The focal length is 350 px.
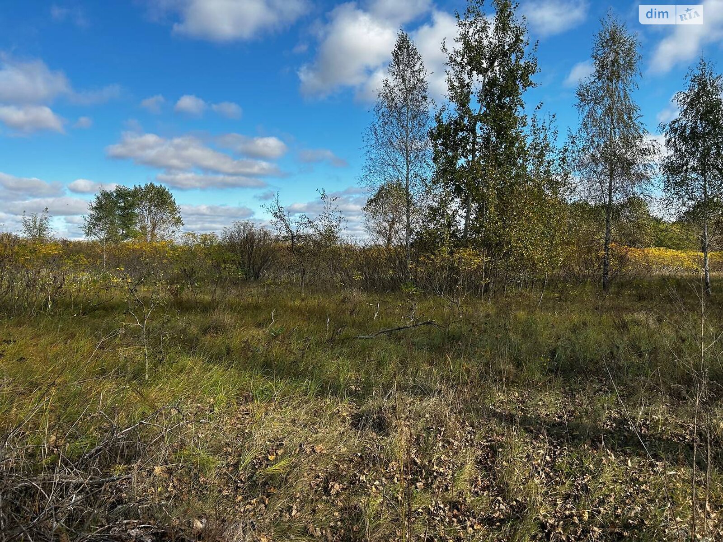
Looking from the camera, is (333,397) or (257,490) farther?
(333,397)

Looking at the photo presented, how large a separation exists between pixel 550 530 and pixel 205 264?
13.7 meters

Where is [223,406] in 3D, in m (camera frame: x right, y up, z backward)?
(-1.32, -1.30, -3.39)

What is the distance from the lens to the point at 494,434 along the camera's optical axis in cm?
331

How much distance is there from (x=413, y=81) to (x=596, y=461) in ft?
43.7

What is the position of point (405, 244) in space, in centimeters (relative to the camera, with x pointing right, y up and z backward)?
(152, 91, -1223)

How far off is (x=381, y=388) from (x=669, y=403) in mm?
3158

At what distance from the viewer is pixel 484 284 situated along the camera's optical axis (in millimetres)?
10445

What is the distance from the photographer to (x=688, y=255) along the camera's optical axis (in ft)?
74.2

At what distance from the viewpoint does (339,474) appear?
271 cm

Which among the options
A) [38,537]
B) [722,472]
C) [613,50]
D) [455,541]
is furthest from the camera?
[613,50]

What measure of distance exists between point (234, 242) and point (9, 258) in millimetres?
8051

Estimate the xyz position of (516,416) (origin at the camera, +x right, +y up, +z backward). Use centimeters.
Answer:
(158, -147, -359)

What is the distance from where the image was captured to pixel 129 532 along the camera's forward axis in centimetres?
179

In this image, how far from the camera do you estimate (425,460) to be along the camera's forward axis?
114 inches

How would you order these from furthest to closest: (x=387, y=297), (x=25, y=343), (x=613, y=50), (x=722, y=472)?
(x=613, y=50) → (x=387, y=297) → (x=25, y=343) → (x=722, y=472)

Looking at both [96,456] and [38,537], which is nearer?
[38,537]

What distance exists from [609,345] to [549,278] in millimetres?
8909

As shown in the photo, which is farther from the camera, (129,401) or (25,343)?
(25,343)

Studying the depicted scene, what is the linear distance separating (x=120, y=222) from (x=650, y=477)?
124 ft

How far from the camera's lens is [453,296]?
1014cm

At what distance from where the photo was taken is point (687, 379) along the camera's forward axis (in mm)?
4406

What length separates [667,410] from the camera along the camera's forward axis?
3.73 m
